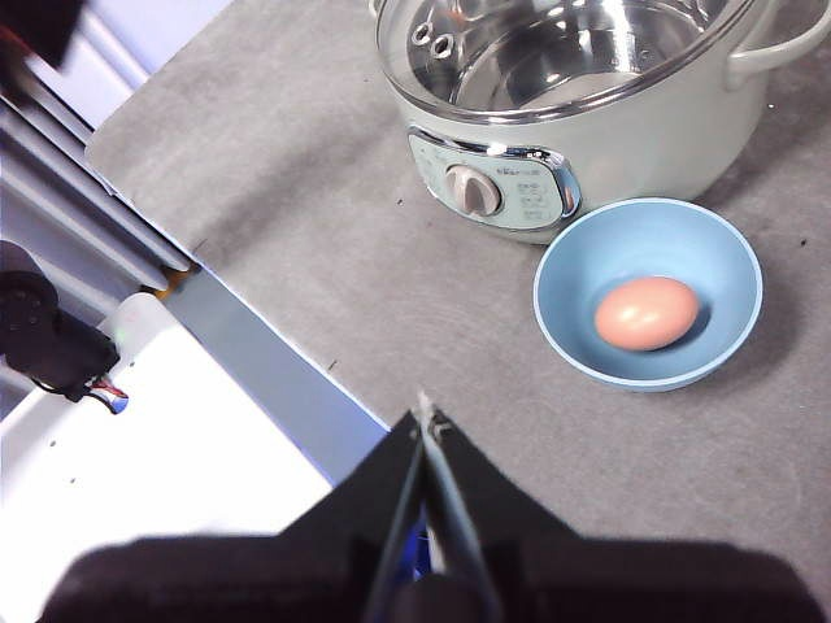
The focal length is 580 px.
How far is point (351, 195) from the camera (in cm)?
53.1
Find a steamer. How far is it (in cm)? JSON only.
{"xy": [571, 131], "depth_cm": 31.2}
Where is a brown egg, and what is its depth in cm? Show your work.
Location: (645, 313)
Opposite edges: (647, 277), (647, 349)
Apparent span = 349 − 277 = 72 px
True span ≈ 4.3 cm
Depth = focal length × true span / apparent span = 580 × 4.3 / 72 = 34.6 cm
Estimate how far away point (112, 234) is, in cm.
152.6
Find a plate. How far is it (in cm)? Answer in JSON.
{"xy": [701, 247], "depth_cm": 35.4}
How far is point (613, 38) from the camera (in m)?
0.442
